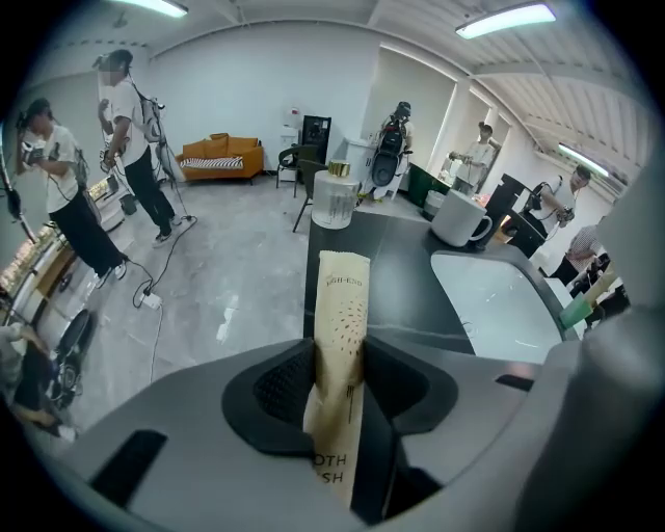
Which is closest to the camera between point <250, 340> and point <344, 133>?
Answer: It looks like point <250, 340> is nearer.
Tell me if point <344, 186> is beyond 0.078 m from the camera.
Answer: Yes
Which is at a greater distance from the camera, point <212, 329> or point <321, 150>?
Answer: Farther: point <321, 150>
Can you tell how far point <419, 170> is from the camera?
Answer: Point <419, 170> sits about 2.17 m away.
So how far is point <418, 159> from point <321, 150>?
Answer: That's roughly 1.92 m.
Say the depth of point <418, 159>.
Answer: 2.51 m or so.
